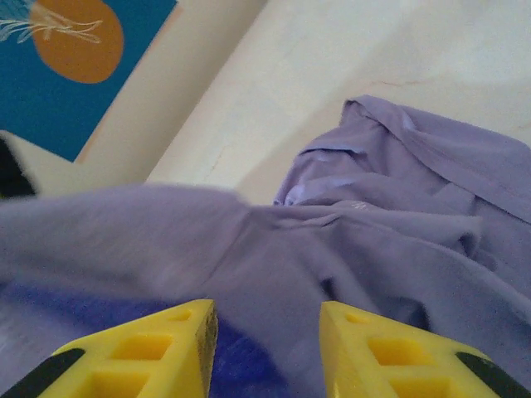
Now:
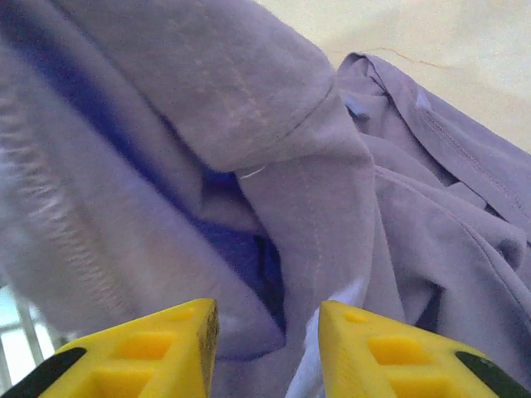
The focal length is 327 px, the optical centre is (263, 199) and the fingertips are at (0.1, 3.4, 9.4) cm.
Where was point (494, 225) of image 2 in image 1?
[449, 225]
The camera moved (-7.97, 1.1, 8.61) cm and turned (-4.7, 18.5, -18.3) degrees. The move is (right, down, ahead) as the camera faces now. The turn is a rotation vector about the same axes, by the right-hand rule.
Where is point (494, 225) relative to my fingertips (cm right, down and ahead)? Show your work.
Same point in image 1: (449, 225)
Lens distortion: small
Corrected for the turn = (449, 225) rotated by (4.7, -18.5, 18.3) degrees = (317, 232)
Disparity in x = 317 − 494 = -177 px
Pixels from centre = 317 − 263 = 54 px
Depth = (focal length × move right − pixels from centre × move ahead) / disparity = (327 × (-7.97) − 54 × 8.61) / (-177) = (-2606.19 − 464.94) / (-177) = -3071.13 / (-177) = 17.4 cm
Right of the camera ≈ 12.5 cm
Down from the camera ≈ 1.4 cm
Offset = (right, down, depth) − fingertips = (12.5, 1.4, 17.4) − (0.1, 3.4, 9.4) = (12.4, -2.0, 8.0) cm
Between the fingers? no
